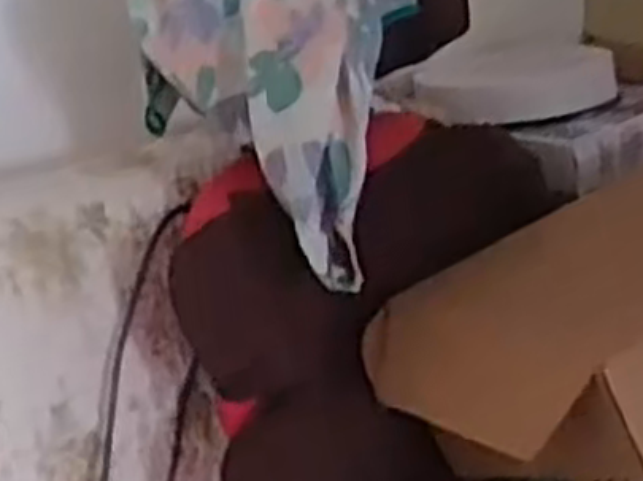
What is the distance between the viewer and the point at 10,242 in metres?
0.94

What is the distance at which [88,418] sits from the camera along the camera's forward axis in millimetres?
967

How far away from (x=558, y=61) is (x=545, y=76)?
0.252 feet

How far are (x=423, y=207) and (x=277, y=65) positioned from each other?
0.31 m

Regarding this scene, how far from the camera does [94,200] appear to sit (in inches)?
39.24

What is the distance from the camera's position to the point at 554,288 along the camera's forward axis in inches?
42.02

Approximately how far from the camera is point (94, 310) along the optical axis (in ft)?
3.17

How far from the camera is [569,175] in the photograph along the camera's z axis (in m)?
1.19

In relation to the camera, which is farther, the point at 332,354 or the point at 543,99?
the point at 543,99

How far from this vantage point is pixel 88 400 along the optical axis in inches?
38.10

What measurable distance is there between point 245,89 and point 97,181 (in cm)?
19.1

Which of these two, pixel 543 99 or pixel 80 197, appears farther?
pixel 543 99

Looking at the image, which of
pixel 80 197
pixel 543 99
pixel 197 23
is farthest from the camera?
pixel 543 99

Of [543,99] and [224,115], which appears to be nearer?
[224,115]

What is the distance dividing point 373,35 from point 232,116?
0.423 ft

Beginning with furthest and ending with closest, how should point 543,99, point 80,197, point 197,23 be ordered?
point 543,99
point 80,197
point 197,23

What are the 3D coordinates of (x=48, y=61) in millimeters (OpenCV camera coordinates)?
(-257, -170, 1117)

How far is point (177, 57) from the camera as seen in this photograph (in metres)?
0.91

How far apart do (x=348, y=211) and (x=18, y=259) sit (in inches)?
10.30

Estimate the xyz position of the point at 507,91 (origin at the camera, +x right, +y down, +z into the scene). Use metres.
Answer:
(0.229, -0.184, 1.418)

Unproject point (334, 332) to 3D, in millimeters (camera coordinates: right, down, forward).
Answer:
(11, 76, 972)

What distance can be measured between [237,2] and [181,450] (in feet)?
1.29

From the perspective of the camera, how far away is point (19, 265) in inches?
36.84
